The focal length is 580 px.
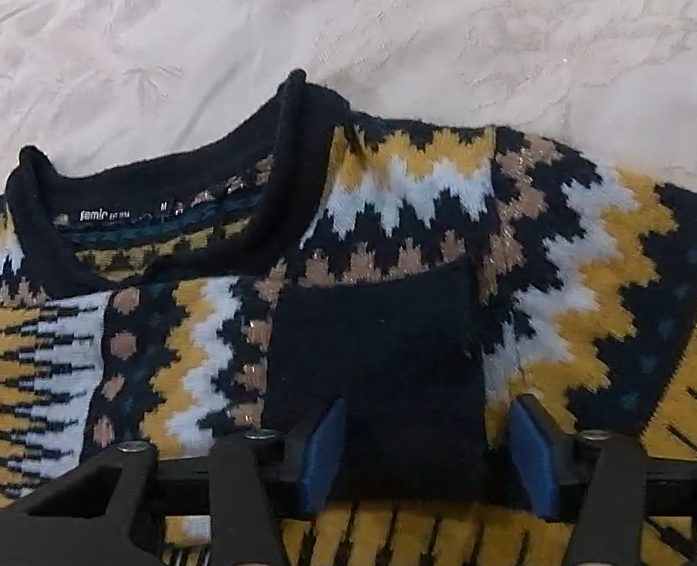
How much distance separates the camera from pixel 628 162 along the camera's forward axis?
165mm

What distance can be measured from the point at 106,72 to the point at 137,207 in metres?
0.117

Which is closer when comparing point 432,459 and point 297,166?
point 432,459

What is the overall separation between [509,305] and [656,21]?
0.128 m

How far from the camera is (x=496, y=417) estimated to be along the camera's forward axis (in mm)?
150

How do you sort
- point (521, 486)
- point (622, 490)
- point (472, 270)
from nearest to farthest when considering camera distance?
point (622, 490)
point (521, 486)
point (472, 270)

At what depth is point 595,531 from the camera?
64 millimetres

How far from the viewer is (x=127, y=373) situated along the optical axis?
0.680 feet

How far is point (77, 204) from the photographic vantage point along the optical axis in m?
0.266

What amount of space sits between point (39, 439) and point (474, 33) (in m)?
0.241

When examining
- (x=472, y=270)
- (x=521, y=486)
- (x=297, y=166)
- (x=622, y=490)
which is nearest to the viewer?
(x=622, y=490)

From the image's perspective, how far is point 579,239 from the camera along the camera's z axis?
0.523 feet

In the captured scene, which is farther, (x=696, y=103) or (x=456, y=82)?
(x=456, y=82)

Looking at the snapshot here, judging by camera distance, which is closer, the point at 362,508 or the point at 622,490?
the point at 622,490

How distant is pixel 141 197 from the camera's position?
0.251m

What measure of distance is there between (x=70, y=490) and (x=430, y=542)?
98 millimetres

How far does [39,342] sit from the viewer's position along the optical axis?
230mm

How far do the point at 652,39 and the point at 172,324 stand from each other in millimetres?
206

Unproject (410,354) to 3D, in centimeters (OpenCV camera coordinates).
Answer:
(1.7, 2.0, 15.9)

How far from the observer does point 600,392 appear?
0.144 m

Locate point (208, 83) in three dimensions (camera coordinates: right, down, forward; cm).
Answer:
(-6.9, -9.4, 26.2)

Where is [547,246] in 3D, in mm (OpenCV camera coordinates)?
(57, -11, 162)

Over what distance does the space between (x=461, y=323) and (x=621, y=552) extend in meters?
0.101
